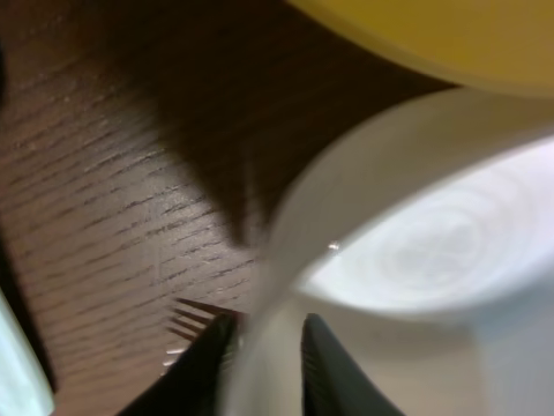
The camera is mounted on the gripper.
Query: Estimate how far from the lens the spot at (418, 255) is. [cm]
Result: 11.3cm.
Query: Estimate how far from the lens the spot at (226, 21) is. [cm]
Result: 7.7cm.
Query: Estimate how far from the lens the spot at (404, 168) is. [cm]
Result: 9.4cm.
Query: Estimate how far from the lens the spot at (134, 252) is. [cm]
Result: 10.7cm.
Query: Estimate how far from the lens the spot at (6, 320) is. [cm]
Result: 11.3cm.
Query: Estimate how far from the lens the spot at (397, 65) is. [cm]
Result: 8.5cm.
